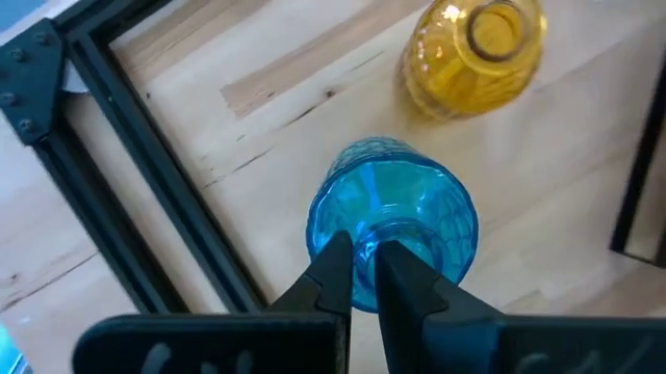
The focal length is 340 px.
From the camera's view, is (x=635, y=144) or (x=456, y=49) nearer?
(x=456, y=49)

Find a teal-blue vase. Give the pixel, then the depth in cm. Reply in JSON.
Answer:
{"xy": [390, 208], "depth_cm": 11.1}

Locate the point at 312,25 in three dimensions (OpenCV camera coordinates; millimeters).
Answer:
(-15, -113, 230)

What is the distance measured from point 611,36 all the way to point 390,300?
263 millimetres

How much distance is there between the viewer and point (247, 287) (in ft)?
0.748

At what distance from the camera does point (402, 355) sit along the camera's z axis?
7.1cm

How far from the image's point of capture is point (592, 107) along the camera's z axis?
22.9 cm

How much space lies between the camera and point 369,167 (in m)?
0.117

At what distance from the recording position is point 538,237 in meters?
0.237

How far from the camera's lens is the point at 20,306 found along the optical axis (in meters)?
0.249

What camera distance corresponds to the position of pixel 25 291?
24.9 centimetres

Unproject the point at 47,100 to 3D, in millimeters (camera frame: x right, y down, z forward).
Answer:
(-185, -58, 215)

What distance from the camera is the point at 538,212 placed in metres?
0.236

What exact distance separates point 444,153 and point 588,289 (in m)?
0.143

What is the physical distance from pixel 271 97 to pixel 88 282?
0.630 ft

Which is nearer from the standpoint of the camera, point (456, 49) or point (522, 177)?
point (456, 49)

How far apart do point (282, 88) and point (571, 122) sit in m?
0.201
